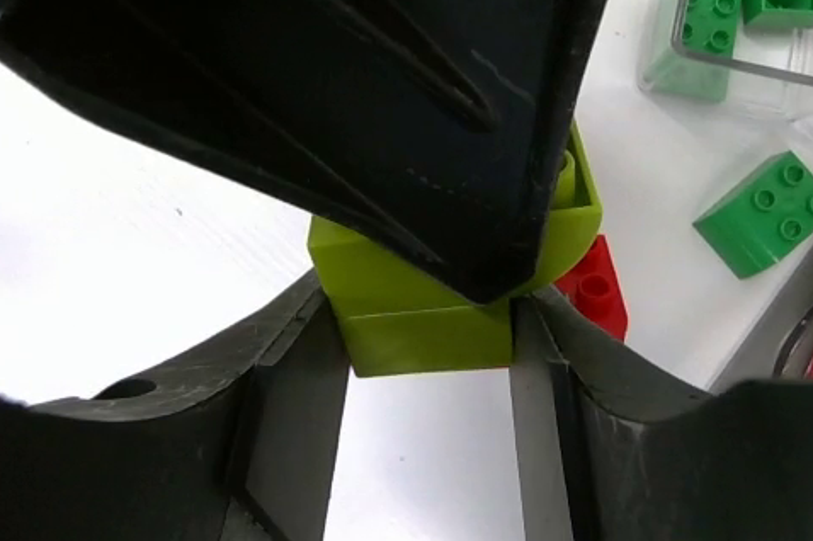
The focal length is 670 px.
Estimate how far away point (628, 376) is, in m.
0.080
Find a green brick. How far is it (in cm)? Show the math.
Pixel: (778, 206)
Opposite edges: (738, 183), (794, 247)
Size in pixels = √((794 - 738)² + (247 - 183)²) = 85 px
Real size ≈ 3.4 cm
Depth = focal length · real size / size in pixels = 670 · 3.4 / 85 = 26.8 cm
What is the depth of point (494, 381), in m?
0.288
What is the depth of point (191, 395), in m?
0.072
